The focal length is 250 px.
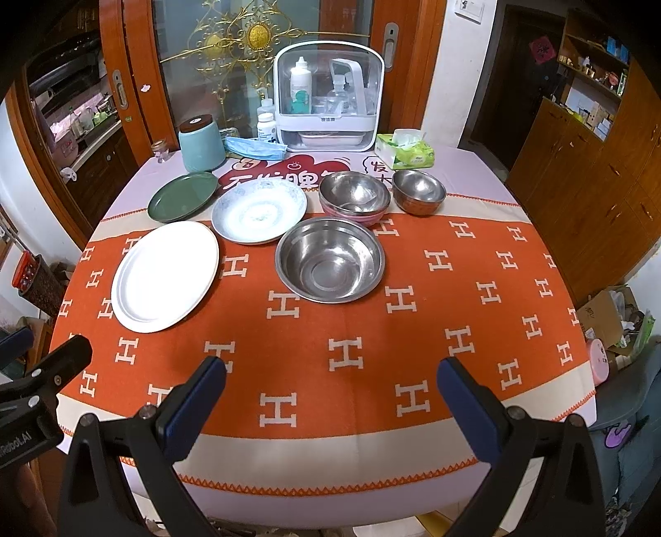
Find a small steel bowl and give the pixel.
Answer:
(418, 192)

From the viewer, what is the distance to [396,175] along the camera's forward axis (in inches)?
18.05

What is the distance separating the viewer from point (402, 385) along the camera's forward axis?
30.2 centimetres

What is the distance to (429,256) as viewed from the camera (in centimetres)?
42.1

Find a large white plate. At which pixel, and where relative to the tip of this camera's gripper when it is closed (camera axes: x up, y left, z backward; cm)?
[165,276], offset (5.1, 28.8, -24.1)

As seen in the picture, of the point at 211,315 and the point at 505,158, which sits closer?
the point at 211,315

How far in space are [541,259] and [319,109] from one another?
0.645 m

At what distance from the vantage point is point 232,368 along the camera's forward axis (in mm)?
303

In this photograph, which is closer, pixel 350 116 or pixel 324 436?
pixel 324 436

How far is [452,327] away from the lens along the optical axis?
1.147 feet

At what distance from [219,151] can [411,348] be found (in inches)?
24.20

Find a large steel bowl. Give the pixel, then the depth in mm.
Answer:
(329,259), 402 mm

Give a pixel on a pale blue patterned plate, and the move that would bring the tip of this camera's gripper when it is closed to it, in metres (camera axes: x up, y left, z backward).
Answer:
(259, 211), offset (0.176, 0.138, -0.325)

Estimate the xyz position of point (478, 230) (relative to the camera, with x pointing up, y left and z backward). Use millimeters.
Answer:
(115, -315, -468)

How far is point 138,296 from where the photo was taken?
0.344 meters

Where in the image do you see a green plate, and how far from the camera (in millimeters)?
(183, 201), 475 millimeters

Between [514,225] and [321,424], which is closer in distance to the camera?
[321,424]

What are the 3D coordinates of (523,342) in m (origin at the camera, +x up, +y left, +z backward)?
(-0.099, -0.329, -0.334)

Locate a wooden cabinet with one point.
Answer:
(599, 174)

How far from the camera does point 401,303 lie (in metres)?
0.368

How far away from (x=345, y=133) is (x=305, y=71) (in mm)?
193

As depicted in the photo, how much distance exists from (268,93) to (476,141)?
316.8cm

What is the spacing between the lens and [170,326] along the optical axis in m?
0.326
